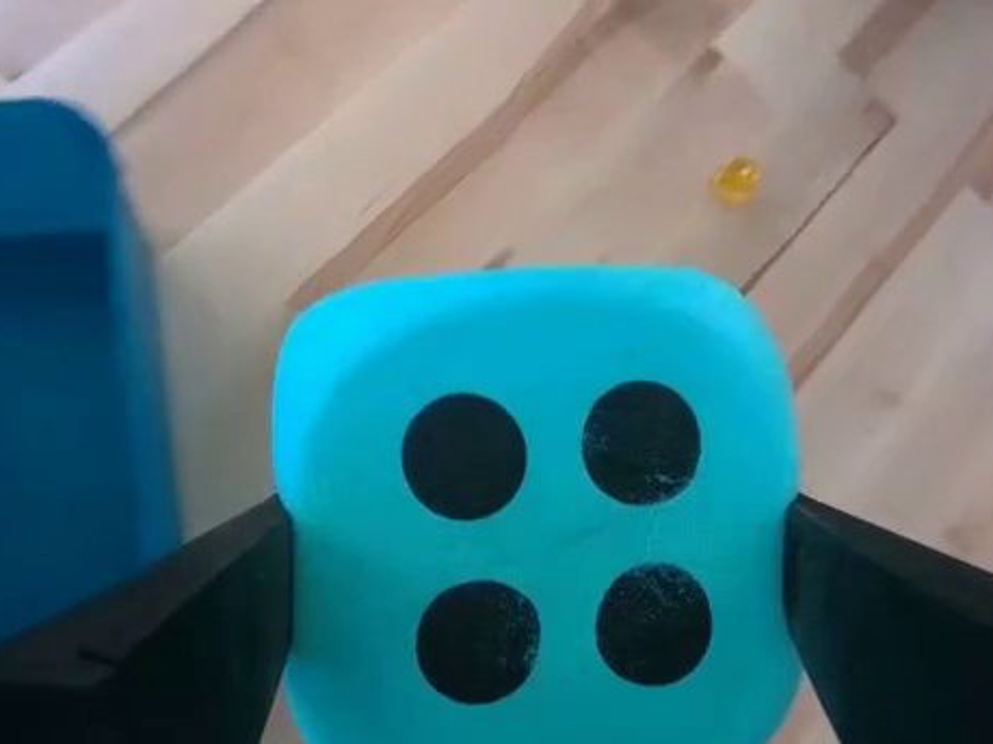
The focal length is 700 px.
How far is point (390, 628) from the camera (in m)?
0.10
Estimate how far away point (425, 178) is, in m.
0.28
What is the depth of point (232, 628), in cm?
7.9
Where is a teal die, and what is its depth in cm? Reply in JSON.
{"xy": [537, 442], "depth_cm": 9.7}
